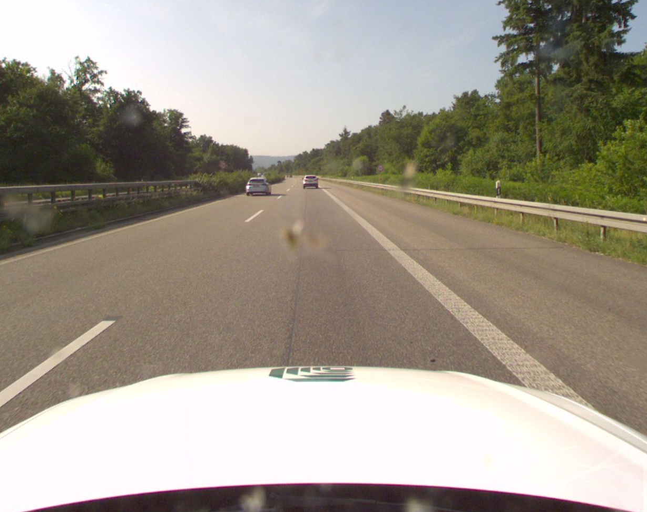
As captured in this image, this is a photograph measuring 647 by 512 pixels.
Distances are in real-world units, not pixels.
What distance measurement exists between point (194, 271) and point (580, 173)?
19816mm

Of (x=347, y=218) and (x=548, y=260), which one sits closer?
(x=548, y=260)

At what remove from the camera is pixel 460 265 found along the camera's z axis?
8.79 metres

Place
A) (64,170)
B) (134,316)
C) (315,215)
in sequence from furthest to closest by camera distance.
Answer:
(64,170) → (315,215) → (134,316)

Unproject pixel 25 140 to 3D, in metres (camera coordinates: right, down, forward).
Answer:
(-35.93, -13.65, 58.84)

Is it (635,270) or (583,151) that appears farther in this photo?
(583,151)

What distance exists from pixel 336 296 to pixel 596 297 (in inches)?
126

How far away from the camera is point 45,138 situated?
55.0 meters

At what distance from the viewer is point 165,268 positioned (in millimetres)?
8742

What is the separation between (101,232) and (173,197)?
12.9 m

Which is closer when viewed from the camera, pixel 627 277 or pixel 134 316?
pixel 134 316

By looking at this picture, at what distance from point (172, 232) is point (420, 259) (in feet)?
25.5

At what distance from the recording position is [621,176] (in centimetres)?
1571

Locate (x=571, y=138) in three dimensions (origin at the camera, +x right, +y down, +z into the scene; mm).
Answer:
(23267, -10978, 47773)

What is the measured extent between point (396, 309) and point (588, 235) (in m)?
7.05

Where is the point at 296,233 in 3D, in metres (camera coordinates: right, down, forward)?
(-0.73, -0.63, 13.73)

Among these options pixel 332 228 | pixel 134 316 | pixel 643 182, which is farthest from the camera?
pixel 643 182

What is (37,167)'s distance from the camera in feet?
188

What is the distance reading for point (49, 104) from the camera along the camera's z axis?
184 ft

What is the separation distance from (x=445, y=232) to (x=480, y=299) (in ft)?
24.0

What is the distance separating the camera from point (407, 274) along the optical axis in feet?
26.5

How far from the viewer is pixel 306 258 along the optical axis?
9.65m

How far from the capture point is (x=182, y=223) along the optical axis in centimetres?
1682
